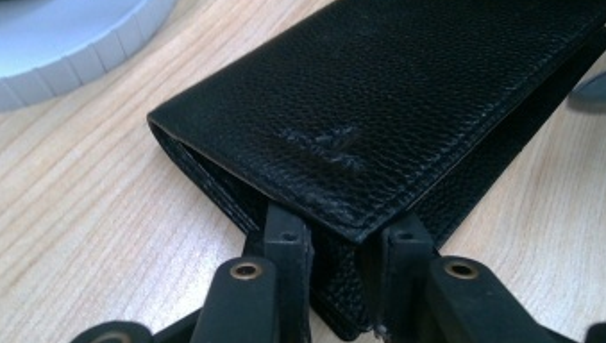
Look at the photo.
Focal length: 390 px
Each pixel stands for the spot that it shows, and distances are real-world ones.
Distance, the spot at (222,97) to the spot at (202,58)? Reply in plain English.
From the spot at (222,97) to the spot at (202,58) it is 0.066 m.

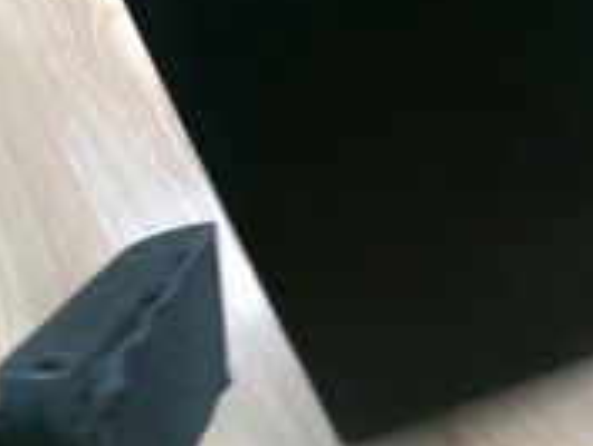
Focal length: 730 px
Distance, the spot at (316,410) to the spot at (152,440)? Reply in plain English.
From the spot at (316,410) to the spot at (152,440) it is 0.099 m.

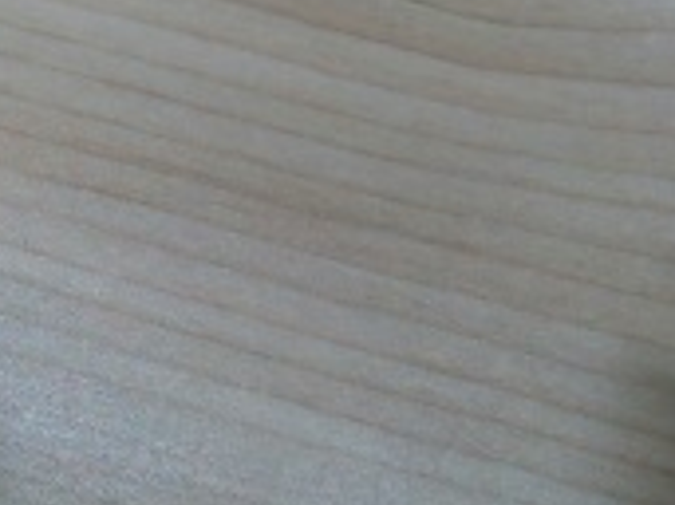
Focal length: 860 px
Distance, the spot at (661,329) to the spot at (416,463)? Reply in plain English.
From the spot at (661,329) to the spot at (416,463) it is 0.034 m.

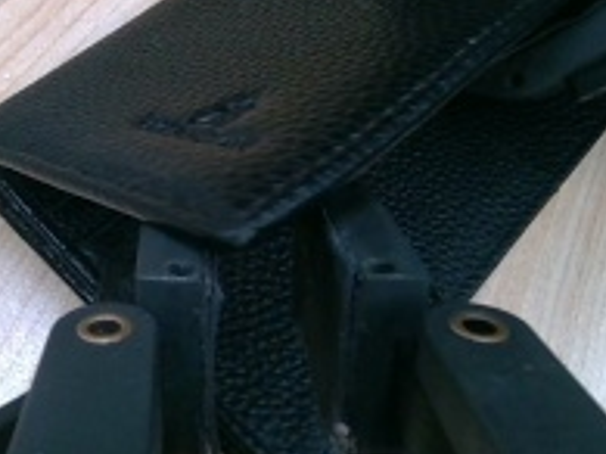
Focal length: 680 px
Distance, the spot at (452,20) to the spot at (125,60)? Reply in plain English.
From the spot at (452,20) to the spot at (125,60) it is 0.059 m.

